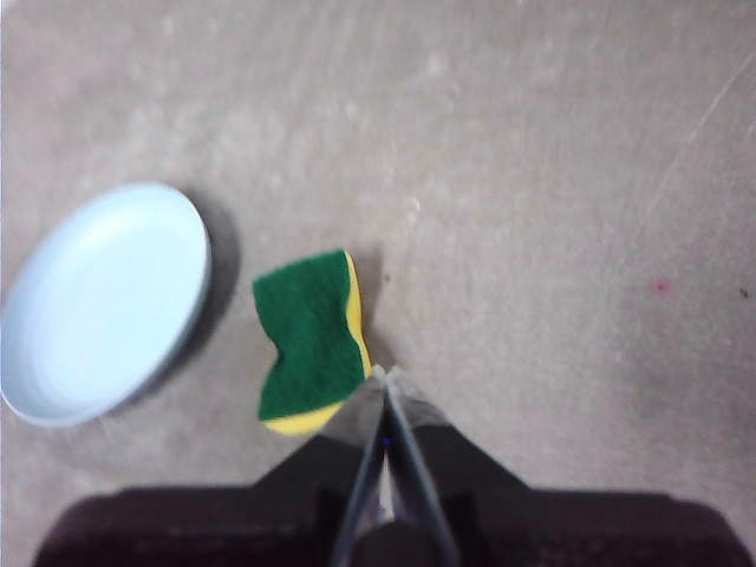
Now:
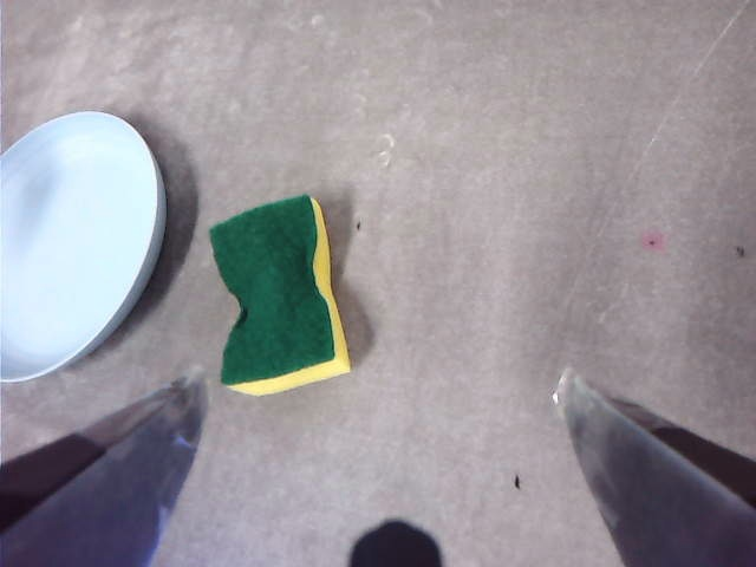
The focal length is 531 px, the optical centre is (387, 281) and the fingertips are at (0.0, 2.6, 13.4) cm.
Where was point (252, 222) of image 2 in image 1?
[291, 274]
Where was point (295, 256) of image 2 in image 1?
[330, 304]
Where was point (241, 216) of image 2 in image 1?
[282, 269]
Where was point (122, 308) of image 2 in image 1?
[166, 357]
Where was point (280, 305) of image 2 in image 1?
[315, 347]
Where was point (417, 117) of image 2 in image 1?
[440, 184]
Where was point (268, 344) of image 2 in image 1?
[304, 382]
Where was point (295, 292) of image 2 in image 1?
[330, 335]
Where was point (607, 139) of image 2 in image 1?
[614, 199]
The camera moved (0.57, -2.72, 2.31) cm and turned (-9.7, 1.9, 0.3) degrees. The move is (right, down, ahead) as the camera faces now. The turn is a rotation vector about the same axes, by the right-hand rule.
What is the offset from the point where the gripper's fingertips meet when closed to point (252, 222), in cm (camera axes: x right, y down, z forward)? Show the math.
Same point in image 1: (291, 274)
Lens distortion: small
Corrected for the turn = (291, 274) rotated by (9.7, -1.9, -0.3) degrees = (271, 183)
Parallax in y = 183 − 222 = -39 px
Pixels from centre = 183 − 281 = -98 px
Depth = (focal length × move down − pixels from centre × move ahead) ÷ parallax = (531 × (-2.72) − (-98) × 2.31) ÷ (-39) = (-1444.32 − (-226.38)) ÷ (-39) = -1217.94 ÷ (-39) = 31.2 cm
Right of the camera = (x − centre x) × depth ÷ focal length = (252 − 387) × 31.2 ÷ 531 = -7.9 cm
Down from the camera = (y − centre y) × depth ÷ focal length = (222 − 281) × 31.2 ÷ 531 = -3.5 cm
From the fingertips = (right, down, depth) − fingertips = (-7.9, -3.5, 31.2) − (0.0, 2.6, 13.4) = (-7.9, -6.1, 17.8) cm
Between the fingers? no
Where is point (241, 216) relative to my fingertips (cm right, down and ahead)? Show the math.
Same point in image 1: (282, 269)
Lens distortion: small
Corrected for the turn = (282, 269) rotated by (9.7, -1.9, -0.3) degrees = (261, 178)
Parallax in y = 178 − 216 = -38 px
Pixels from centre = 178 − 281 = -103 px
Depth = (focal length × move down − pixels from centre × move ahead) ÷ parallax = (531 × (-2.72) − (-103) × 2.31) ÷ (-38) = (-1444.32 − (-237.93)) ÷ (-38) = -1206.39 ÷ (-38) = 31.7 cm
Right of the camera = (x − centre x) × depth ÷ focal length = (241 − 387) × 31.7 ÷ 531 = -8.7 cm
Down from the camera = (y − centre y) × depth ÷ focal length = (216 − 281) × 31.7 ÷ 531 = -3.9 cm
From the fingertips = (right, down, depth) − fingertips = (-8.7, -3.9, 31.7) − (0.0, 2.6, 13.4) = (-8.7, -6.5, 18.3) cm
Between the fingers? no
